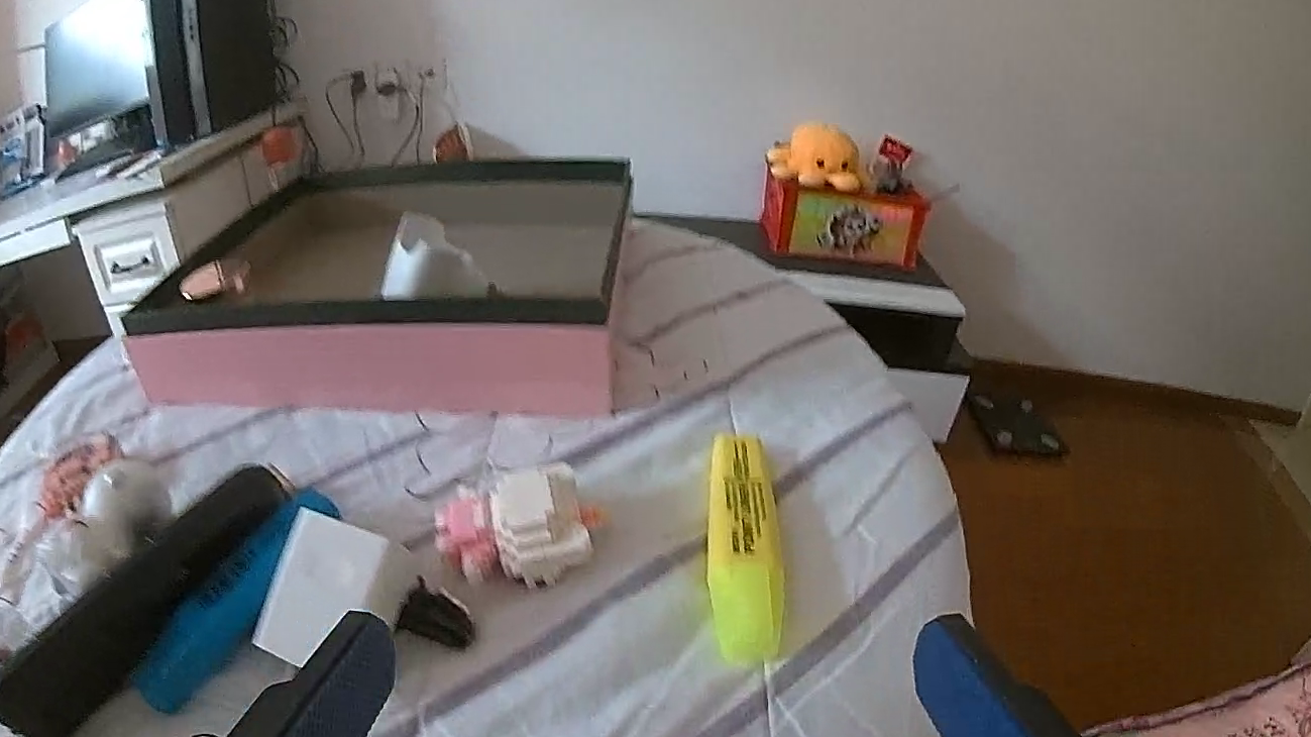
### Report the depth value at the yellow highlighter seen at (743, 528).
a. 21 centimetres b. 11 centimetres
a

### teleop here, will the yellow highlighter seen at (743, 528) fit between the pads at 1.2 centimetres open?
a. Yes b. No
b

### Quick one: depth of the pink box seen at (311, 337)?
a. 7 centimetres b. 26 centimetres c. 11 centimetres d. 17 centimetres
b

